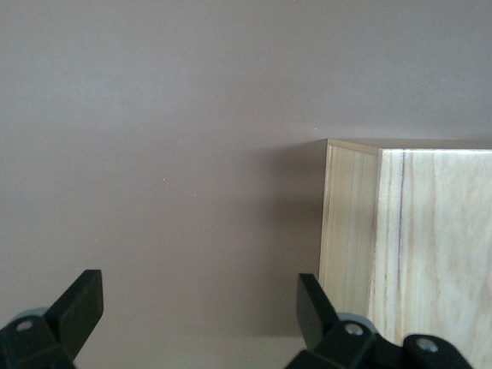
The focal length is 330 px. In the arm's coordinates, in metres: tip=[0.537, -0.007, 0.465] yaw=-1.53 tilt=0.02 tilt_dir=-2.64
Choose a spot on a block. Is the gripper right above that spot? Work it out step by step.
Block: at (407, 242)
Going straight down, the gripper lands at: (214, 175)
Error right in the image: about 0.257 m
Error up in the image: about -0.071 m
Image right, in the arm's axes = (cos(yaw), sin(yaw)) = (cos(-1.53), sin(-1.53)) = (0.041, -0.999)
Image up, in the arm's axes = (-sin(yaw), cos(yaw)) = (0.999, 0.041)
Move = error right * image right + error up * image up = 0.257 * (0.041, -0.999) + (-0.071) * (0.999, 0.041) = (-0.060, -0.260) m
Target = tip + move = (0.537, -0.007) + (-0.060, -0.260) = (0.477, -0.267) m
Length of the move = sqrt((-0.060)^2 + (-0.260)^2) = 0.267 m
Lined up (within 0.02 m)? 0.267 >= 0.02, so no
